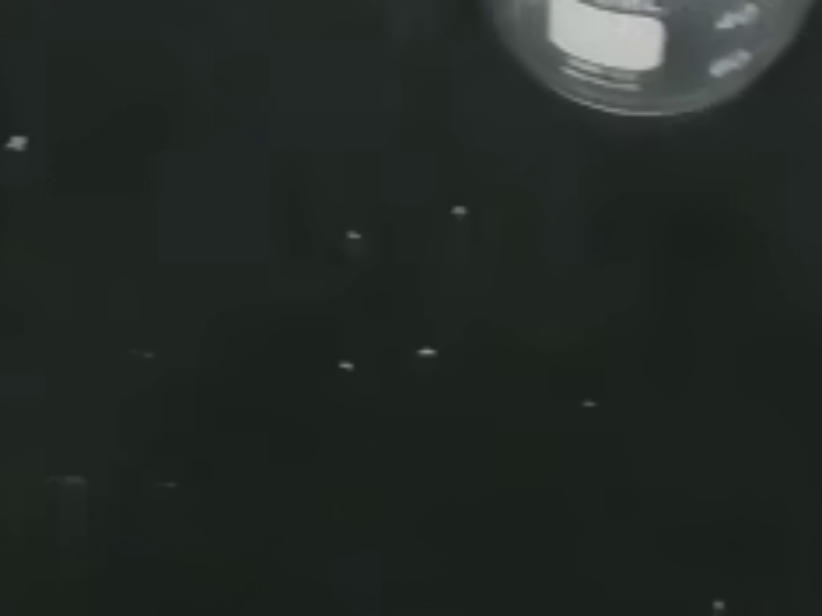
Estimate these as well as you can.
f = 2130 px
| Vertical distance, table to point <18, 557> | 0 centimeters |
